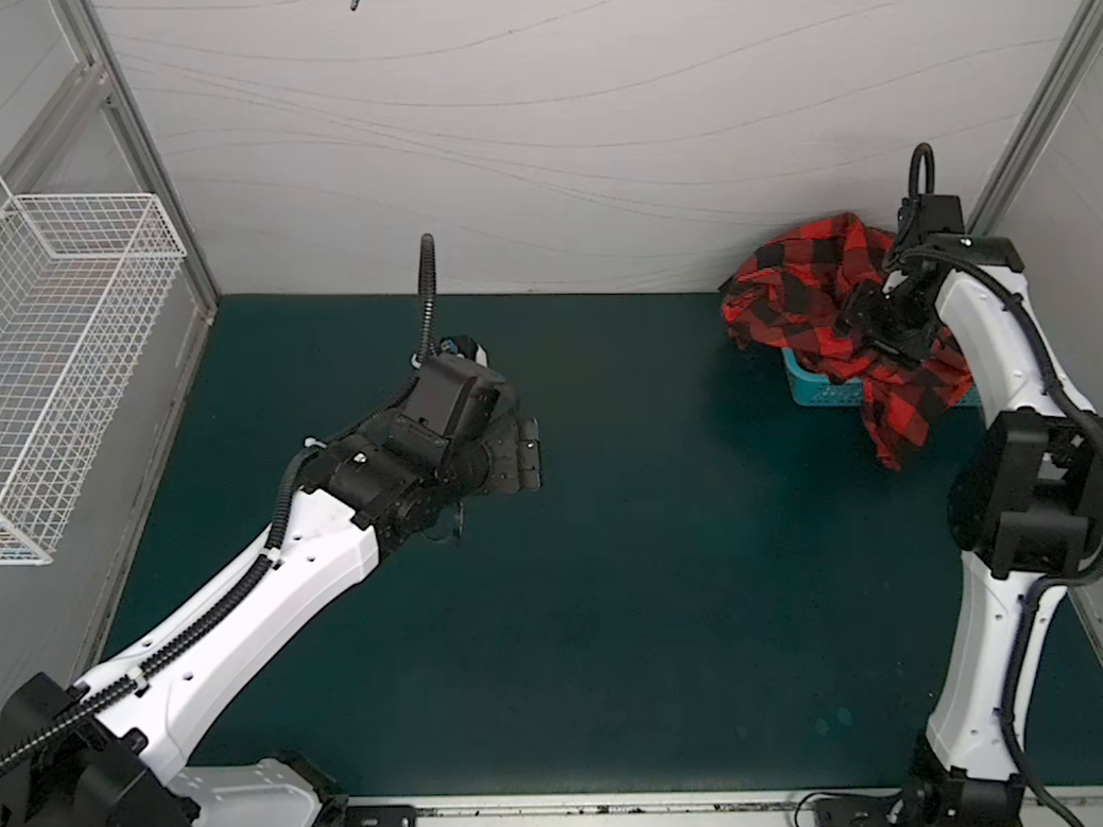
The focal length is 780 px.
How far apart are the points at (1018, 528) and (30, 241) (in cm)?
95.1
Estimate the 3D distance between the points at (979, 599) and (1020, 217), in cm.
72.8
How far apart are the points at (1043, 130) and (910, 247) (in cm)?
45.0
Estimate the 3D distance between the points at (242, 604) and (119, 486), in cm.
71.9
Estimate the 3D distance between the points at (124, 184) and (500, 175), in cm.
51.9
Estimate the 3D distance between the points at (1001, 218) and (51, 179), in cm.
123.8
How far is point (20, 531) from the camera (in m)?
0.57
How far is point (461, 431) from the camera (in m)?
0.60
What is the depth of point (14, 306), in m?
0.78
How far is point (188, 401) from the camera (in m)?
1.14
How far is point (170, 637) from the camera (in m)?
0.45
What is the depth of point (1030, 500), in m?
0.60
